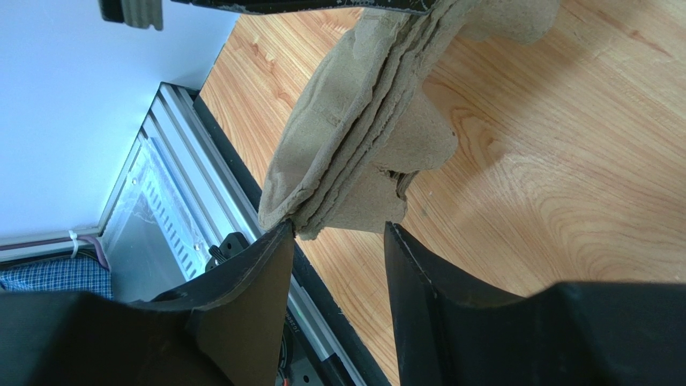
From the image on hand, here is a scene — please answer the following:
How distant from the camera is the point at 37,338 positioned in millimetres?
31

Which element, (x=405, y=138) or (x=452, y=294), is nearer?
(x=452, y=294)

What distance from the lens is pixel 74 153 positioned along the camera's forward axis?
0.430m

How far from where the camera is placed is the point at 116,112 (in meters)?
0.419

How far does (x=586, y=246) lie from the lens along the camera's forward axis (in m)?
0.183

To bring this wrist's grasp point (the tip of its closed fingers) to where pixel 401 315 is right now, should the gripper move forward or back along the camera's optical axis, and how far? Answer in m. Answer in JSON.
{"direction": "back", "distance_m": 0.045}

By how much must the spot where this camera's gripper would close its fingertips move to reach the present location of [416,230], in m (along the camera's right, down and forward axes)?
(0.054, 0.009, 0.089)

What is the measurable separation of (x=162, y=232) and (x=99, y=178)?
0.149 m

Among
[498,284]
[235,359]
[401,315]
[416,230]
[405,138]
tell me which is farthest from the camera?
[416,230]

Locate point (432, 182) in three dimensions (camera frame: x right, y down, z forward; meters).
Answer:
(0.062, -0.006, 0.231)

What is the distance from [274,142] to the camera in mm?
313

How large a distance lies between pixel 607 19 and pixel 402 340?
18.9cm

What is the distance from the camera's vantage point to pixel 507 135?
0.665 ft

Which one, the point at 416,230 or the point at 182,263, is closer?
the point at 416,230

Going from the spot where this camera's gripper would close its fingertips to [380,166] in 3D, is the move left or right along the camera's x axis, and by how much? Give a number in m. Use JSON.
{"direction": "right", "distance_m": 0.020}

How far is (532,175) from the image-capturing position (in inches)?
7.73

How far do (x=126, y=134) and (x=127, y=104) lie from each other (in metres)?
0.053

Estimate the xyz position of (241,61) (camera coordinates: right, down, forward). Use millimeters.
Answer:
(-94, -126, 333)

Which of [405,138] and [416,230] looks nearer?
[405,138]

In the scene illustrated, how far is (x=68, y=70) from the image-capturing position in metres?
0.350

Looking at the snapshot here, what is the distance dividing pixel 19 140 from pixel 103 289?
23.2 centimetres

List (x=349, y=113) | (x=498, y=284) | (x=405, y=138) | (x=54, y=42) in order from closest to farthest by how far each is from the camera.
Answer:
(x=349, y=113) < (x=405, y=138) < (x=498, y=284) < (x=54, y=42)

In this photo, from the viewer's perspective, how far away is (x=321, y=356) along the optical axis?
0.950 feet

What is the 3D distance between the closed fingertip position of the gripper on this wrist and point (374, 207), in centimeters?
2.6

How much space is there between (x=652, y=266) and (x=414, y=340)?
157 millimetres

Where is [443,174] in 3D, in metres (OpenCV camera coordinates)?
(0.069, -0.011, 0.226)

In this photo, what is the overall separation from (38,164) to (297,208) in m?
0.439
